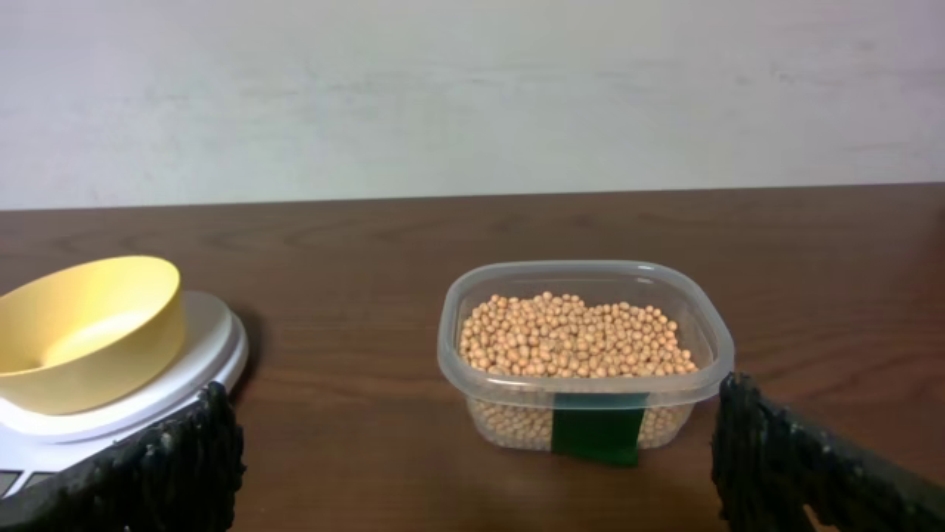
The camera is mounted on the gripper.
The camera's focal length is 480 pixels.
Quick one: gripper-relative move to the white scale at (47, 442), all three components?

left 242 mm, down 136 mm and forward 132 mm

